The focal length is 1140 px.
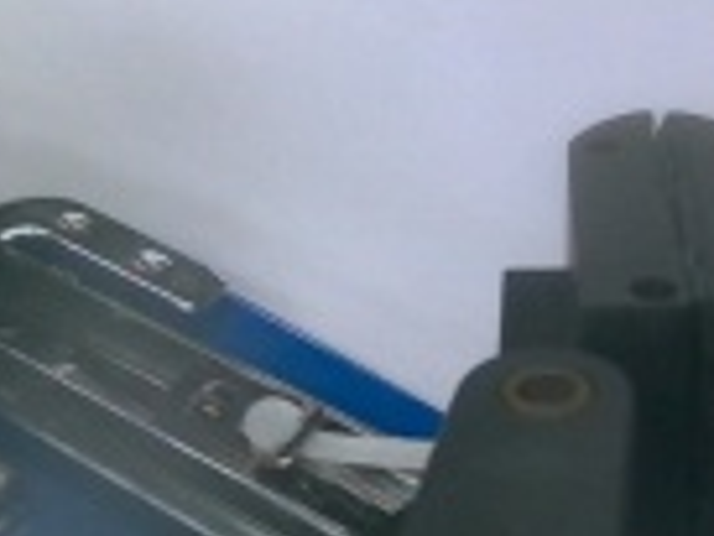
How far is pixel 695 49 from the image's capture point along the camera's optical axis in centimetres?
25.4

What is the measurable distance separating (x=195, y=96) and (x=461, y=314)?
8.4 centimetres

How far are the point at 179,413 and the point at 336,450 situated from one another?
23 millimetres

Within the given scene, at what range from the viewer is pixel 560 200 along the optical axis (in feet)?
0.733

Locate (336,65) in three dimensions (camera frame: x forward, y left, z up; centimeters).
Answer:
(25.7, 0.4, 4.6)

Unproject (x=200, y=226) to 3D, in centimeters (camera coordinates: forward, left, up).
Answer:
(22.5, 2.9, 0.8)

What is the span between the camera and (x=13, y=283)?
7.25 inches

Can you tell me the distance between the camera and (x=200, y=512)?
15.9cm

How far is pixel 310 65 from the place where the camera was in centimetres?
25.8

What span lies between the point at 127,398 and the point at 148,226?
0.066m

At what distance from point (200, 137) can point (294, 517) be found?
0.113m

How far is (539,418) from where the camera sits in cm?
6.6

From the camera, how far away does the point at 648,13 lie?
0.265 m

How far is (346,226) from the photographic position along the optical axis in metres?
0.222

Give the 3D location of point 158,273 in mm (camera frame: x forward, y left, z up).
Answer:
(194, 31, 0)

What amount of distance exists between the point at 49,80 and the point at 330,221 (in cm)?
7.8

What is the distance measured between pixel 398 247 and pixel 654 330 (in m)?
0.145

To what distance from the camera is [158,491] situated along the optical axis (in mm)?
162
